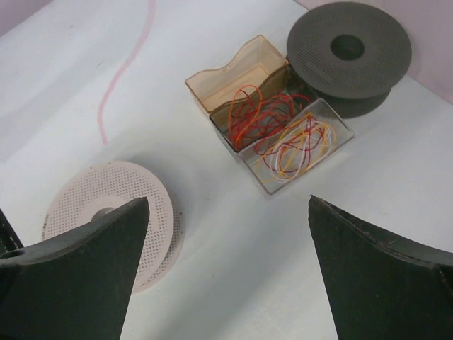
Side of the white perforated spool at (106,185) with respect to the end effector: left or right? left
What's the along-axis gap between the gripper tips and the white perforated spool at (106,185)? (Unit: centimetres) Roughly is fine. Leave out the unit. 17
